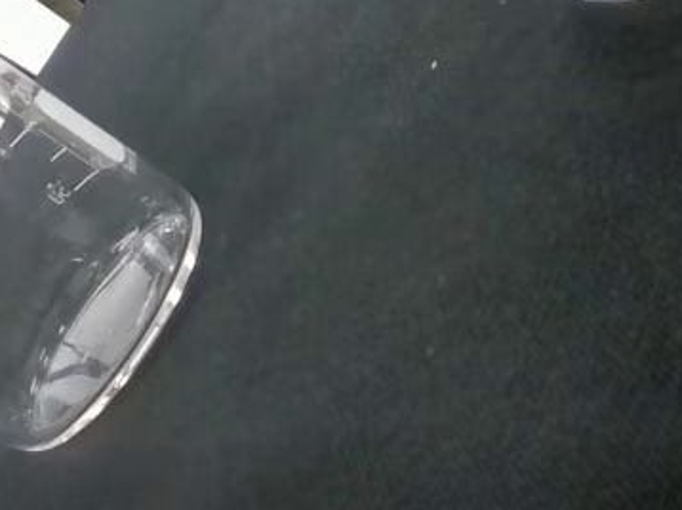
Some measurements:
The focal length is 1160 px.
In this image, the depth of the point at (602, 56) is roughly 6 inches.
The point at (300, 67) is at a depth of 10 inches.
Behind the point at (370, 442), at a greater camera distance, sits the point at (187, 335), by 3 inches.
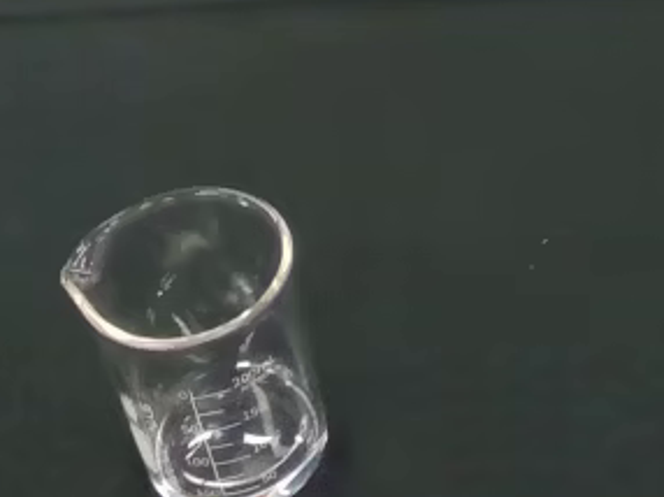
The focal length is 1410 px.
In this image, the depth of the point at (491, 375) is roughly 20 inches.
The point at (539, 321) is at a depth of 21 inches.
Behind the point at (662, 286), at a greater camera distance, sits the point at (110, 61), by 6 inches.
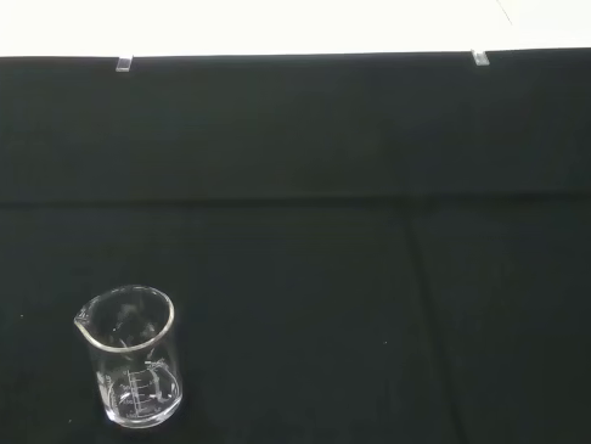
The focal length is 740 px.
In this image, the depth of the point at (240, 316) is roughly 27 inches.
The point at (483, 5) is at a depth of 46 inches.
